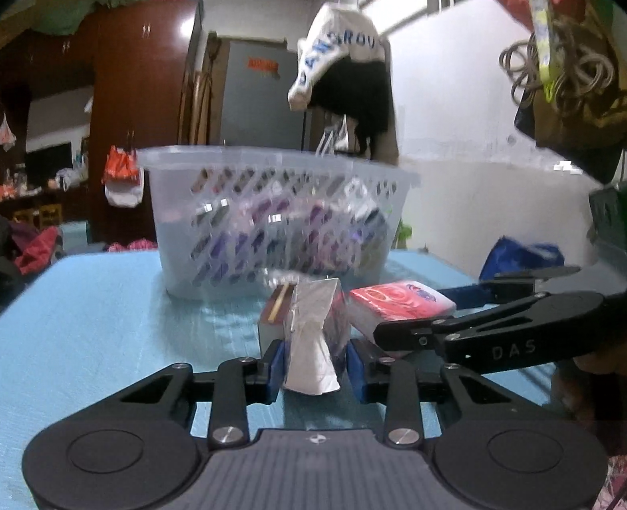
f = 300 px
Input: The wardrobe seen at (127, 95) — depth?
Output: ~171.0 cm.
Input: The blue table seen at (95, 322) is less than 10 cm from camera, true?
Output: No.
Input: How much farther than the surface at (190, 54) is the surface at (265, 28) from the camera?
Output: ~38.5 cm.
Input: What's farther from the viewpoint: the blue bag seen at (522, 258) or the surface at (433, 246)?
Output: The surface at (433, 246).
